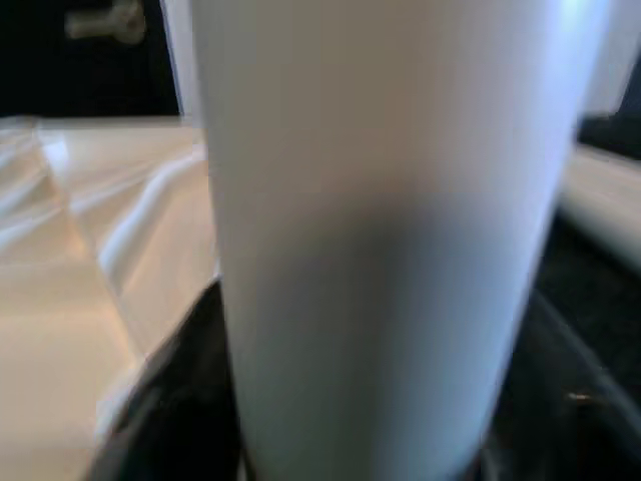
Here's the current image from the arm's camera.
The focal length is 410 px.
**The spot at column 239, row 396 vs the spot at column 601, row 307: is the first one nearer the camera?
a. Yes b. No**
a

**The leg at column 381, row 221 vs the spot at column 199, row 306: is the first one nearer the camera?
a. No b. Yes**
b

**The spot at column 351, row 18 vs the spot at column 237, row 427: is the first one nearer the camera?
a. Yes b. No**
a

**Please tell me the depth of the spot at column 243, row 370 as seen from the camera.
a. 2 centimeters b. 6 centimeters c. 3 centimeters d. 1 centimeter**
b

